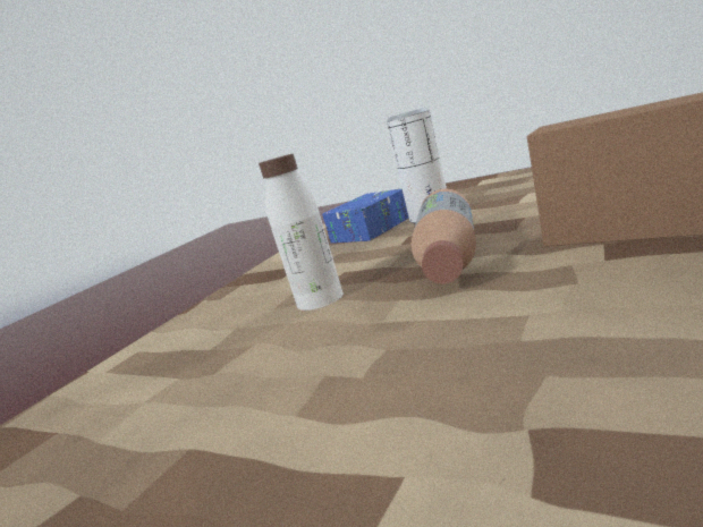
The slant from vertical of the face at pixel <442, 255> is 0°.
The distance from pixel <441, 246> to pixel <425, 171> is 24.1cm.
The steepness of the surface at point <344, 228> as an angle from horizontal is 90°.
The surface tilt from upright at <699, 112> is 0°.
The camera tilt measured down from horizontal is 16°.
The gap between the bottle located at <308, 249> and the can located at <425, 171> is 18.8cm.
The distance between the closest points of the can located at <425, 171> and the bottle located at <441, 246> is 7.8cm.
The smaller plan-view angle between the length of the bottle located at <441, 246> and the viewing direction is 16°.
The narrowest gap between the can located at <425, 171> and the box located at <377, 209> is 1.6cm.
